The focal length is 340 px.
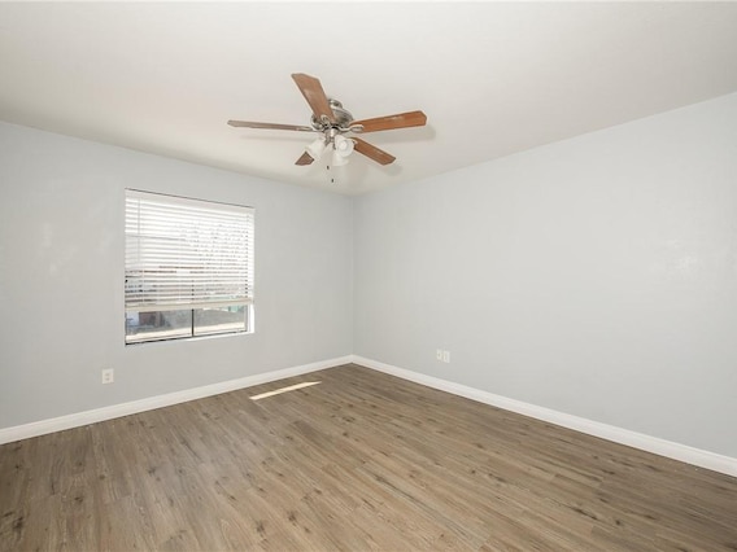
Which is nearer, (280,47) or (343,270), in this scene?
(280,47)

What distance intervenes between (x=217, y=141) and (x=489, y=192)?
8.88ft

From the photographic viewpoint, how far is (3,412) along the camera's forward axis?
2830 millimetres

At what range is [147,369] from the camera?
11.4 ft

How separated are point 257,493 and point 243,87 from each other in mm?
2589

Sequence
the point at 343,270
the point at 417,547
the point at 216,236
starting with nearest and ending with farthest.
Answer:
1. the point at 417,547
2. the point at 216,236
3. the point at 343,270

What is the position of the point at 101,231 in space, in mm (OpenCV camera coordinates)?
(-2461, -417, 3243)

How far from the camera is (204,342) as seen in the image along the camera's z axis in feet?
12.6

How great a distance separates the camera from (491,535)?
5.66 ft

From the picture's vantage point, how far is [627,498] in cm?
197

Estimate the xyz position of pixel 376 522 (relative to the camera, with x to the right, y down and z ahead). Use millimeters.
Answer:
(53, 1359, 1848)

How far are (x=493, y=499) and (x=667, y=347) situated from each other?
67.6 inches

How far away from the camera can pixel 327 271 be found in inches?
195

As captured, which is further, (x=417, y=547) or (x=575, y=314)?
(x=575, y=314)

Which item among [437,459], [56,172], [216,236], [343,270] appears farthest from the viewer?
[343,270]

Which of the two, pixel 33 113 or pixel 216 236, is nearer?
pixel 33 113

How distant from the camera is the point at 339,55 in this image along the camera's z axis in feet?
6.14

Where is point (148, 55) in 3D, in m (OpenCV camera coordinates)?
(-1.22, -1.24, 1.94)

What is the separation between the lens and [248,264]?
4.26 meters

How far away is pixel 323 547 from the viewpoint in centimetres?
169

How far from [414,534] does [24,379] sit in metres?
3.33

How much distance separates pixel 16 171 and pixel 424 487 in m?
3.98

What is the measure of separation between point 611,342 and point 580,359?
292mm
